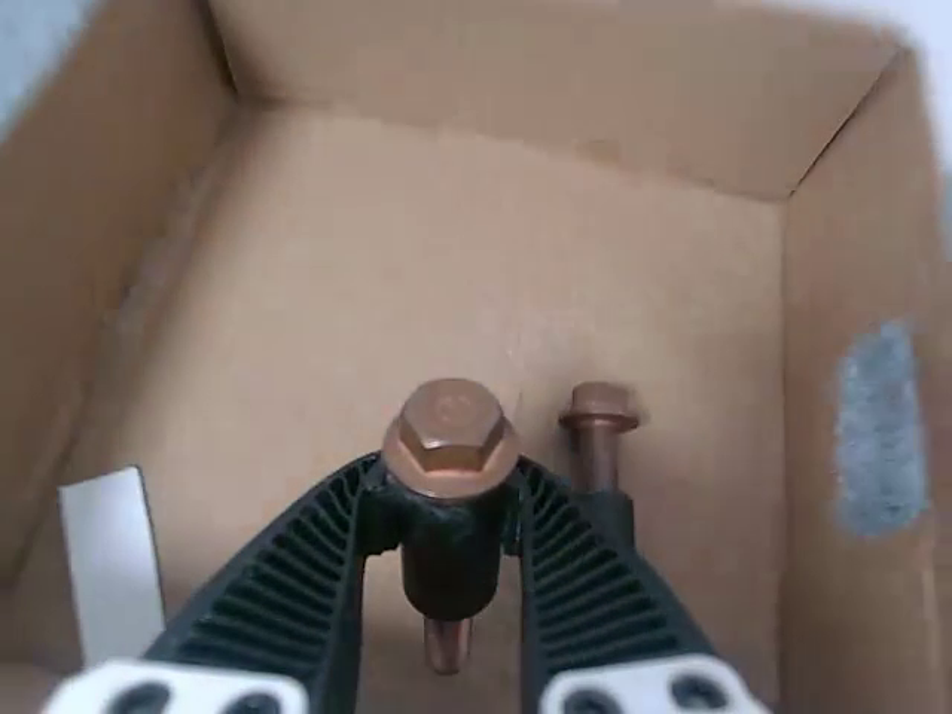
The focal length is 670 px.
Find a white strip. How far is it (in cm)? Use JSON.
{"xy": [106, 565], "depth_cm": 16.1}
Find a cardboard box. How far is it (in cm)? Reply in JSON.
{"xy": [490, 58], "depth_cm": 19.1}
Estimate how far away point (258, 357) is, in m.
0.189
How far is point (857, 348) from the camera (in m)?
0.168
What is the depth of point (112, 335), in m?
0.178
